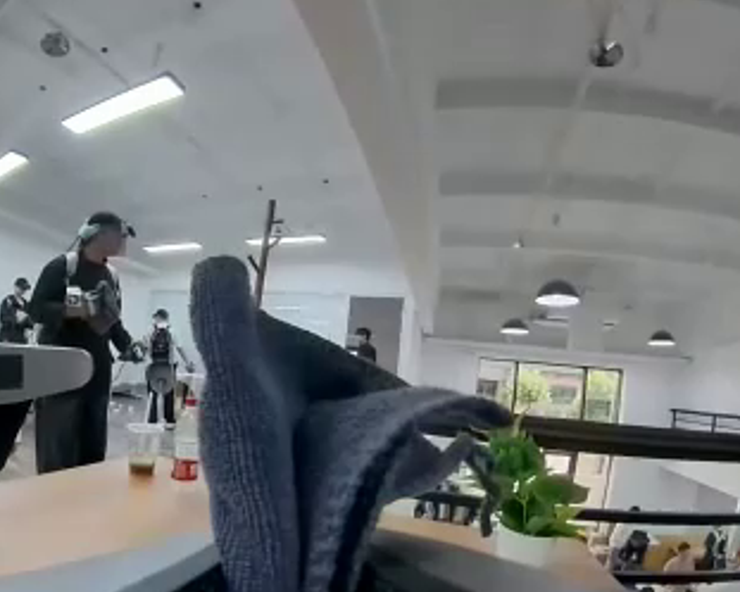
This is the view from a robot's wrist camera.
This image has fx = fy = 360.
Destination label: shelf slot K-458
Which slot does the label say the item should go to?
Shelf slot K-458

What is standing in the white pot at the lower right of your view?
It is a green leafy plant.

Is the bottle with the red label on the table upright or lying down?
Upright

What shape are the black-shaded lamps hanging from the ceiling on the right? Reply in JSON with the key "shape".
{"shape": "dome"}

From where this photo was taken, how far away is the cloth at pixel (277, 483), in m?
0.07 meters.

